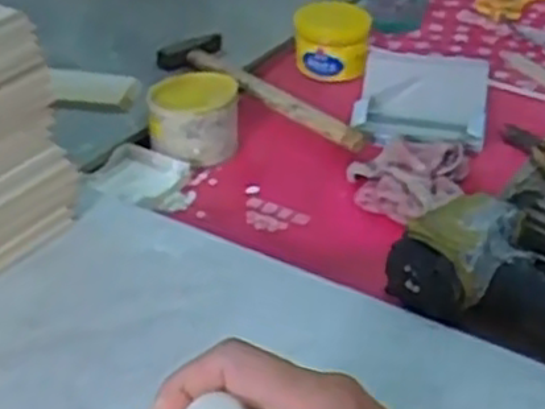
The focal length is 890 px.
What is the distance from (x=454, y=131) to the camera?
0.85 metres

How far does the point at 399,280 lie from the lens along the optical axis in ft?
2.02

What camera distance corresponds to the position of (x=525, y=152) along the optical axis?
799 millimetres

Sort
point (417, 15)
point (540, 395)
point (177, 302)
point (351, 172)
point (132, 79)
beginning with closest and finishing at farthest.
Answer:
point (540, 395) < point (177, 302) < point (351, 172) < point (132, 79) < point (417, 15)

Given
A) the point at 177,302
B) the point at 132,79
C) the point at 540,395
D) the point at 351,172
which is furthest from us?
the point at 132,79

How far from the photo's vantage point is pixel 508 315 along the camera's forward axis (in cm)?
58.2

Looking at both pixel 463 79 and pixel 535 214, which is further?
pixel 463 79

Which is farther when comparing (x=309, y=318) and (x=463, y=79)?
(x=463, y=79)

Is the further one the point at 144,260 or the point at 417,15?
the point at 417,15

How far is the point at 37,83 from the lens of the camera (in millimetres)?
631

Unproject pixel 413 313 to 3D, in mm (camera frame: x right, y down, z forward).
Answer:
(97, 74, 605)

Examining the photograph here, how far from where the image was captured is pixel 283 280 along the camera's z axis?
2.089 feet

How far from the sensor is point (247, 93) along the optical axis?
85.3 centimetres

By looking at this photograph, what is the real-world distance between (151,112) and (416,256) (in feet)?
0.99

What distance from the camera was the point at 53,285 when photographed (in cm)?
63.9

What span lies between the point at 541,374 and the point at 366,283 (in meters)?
0.15

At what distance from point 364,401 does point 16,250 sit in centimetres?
40.1

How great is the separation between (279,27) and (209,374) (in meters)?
0.75

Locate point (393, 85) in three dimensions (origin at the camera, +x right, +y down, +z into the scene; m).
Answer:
(0.121, -0.119, 0.879)

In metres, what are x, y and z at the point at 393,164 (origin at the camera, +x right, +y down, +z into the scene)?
(0.103, -0.034, 0.749)

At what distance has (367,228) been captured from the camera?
2.369 ft

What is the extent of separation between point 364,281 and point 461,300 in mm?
91

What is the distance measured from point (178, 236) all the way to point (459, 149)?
26.2cm
